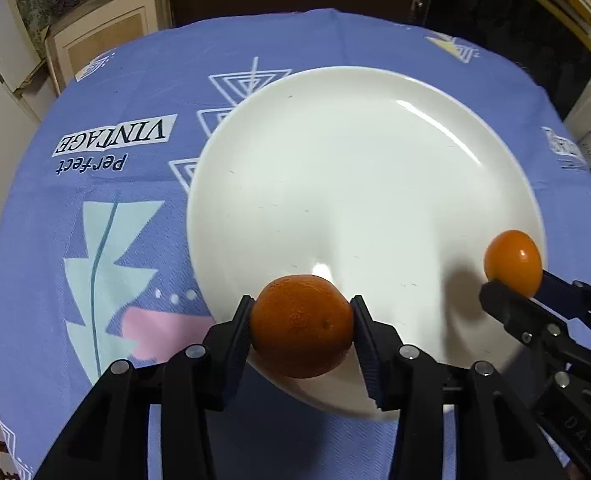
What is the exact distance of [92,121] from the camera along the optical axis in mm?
209

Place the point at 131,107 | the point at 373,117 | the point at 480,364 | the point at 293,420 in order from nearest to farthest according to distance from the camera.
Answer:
the point at 480,364, the point at 293,420, the point at 373,117, the point at 131,107

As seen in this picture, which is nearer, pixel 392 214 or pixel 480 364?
pixel 480 364

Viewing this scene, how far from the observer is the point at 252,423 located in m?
0.125

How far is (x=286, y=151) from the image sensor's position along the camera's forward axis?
0.586 ft

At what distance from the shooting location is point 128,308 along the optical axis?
146 mm

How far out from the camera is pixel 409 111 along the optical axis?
19.2 cm

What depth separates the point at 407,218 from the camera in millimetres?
166

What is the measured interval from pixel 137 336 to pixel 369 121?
23.6 centimetres

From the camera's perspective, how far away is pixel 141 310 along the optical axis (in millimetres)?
146

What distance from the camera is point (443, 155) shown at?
0.185 m

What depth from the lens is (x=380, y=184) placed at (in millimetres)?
175

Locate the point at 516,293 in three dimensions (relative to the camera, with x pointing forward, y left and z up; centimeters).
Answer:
(8.9, -10.5, -2.6)

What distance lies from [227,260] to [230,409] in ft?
0.297

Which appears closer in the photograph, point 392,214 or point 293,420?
point 293,420

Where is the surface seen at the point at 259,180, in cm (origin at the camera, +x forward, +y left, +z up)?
(16.9, 2.4, 3.9)

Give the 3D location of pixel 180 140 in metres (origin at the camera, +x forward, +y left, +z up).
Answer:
(0.195, 0.099, 0.085)

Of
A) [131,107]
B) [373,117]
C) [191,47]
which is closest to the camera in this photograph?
[373,117]

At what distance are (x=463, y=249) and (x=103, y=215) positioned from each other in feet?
0.910

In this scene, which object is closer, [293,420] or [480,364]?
[480,364]

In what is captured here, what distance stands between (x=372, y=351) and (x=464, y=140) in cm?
20.3

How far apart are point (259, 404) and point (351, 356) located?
6.1cm

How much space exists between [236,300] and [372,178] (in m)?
0.122
